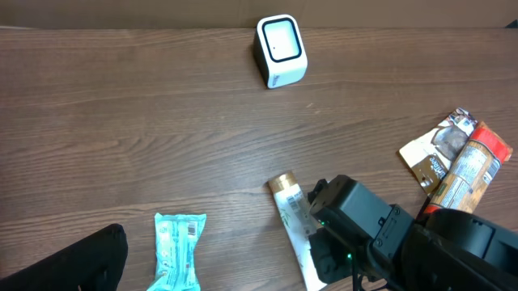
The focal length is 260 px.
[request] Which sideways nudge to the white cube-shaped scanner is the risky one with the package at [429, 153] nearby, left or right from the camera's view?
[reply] Right.
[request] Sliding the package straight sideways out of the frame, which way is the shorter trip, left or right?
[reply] Right.
